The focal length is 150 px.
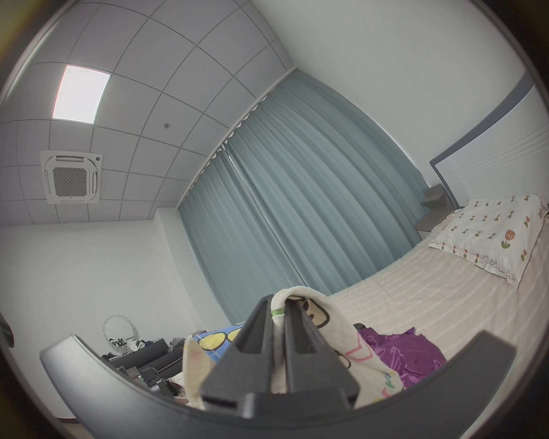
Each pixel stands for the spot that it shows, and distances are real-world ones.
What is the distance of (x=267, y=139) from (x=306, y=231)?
49.60 inches

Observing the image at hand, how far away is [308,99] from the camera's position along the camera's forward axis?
1490mm

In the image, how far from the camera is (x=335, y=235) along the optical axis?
144.2cm

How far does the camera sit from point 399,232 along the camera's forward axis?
3.789 ft

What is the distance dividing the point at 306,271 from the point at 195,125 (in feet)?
7.684

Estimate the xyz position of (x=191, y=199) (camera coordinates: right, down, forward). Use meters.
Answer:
(-1.581, -0.386, 2.587)

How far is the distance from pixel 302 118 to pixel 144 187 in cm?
260.9

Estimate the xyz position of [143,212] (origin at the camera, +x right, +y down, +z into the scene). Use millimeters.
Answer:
(-2559, -139, 2315)

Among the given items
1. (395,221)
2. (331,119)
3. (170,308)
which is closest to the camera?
(395,221)

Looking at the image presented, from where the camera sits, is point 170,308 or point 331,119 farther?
point 170,308

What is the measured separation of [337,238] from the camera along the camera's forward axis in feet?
4.700

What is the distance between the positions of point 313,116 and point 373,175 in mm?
955

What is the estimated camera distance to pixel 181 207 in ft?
9.098

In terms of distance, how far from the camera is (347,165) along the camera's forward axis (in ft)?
4.459

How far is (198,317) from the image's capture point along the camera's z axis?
1921 millimetres

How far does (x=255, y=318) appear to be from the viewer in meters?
0.064

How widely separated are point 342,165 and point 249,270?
68.07 inches

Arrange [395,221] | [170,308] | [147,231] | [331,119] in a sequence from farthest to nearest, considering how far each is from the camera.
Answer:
[147,231] → [170,308] → [331,119] → [395,221]

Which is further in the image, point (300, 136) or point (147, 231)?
point (147, 231)

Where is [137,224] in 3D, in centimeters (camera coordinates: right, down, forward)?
(-271.6, 9.2, 229.0)

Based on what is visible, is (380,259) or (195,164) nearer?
(380,259)

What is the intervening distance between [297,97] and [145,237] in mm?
3463

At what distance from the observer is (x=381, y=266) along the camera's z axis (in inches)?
48.32
